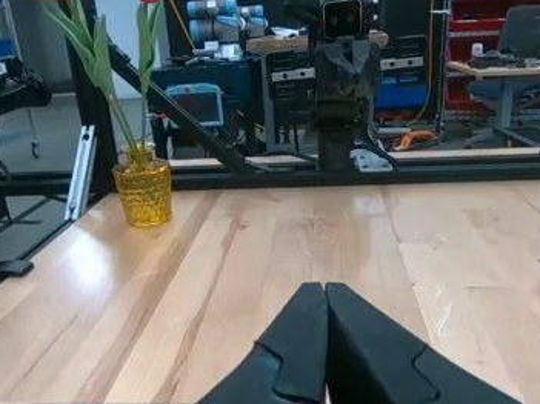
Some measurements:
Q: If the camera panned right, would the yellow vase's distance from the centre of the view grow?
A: yes
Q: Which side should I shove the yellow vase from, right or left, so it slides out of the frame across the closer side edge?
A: right
